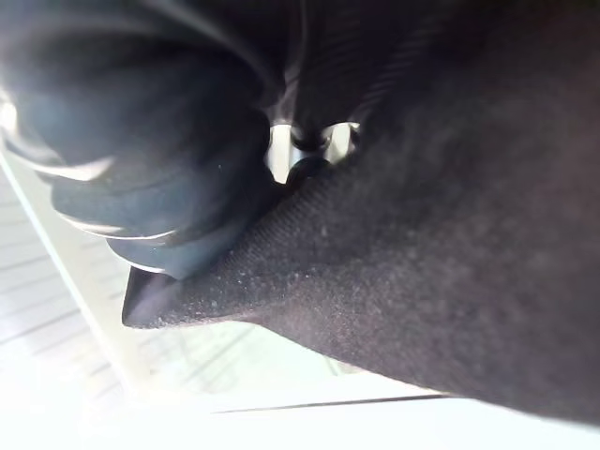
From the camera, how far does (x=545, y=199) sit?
0.123 feet

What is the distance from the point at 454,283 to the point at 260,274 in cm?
3.7

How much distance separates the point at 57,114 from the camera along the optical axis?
0.037 meters

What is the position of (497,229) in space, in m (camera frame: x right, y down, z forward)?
(0.030, -0.001, 0.041)

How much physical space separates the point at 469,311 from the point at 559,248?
0.048ft

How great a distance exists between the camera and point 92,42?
0.109ft

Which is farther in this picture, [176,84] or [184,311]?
[184,311]

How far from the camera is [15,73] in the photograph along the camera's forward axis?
33 mm

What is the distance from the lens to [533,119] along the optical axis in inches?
1.48

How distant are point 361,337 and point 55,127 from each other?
6.2 cm

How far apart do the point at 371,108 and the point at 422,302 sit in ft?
0.130

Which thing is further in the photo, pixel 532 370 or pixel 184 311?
pixel 184 311

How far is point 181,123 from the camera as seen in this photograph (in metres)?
0.045

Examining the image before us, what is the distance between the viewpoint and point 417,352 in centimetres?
5.2

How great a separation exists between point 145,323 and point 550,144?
0.092m

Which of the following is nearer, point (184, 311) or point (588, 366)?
point (588, 366)

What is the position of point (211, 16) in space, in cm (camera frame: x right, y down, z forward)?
(-1.0, -2.8, 3.6)

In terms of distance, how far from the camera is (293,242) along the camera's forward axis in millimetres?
59

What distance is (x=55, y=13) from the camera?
3.2 centimetres

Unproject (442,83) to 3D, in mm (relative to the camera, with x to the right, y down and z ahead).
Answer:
(24, -24, 45)

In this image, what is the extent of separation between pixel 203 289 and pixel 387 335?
42 millimetres
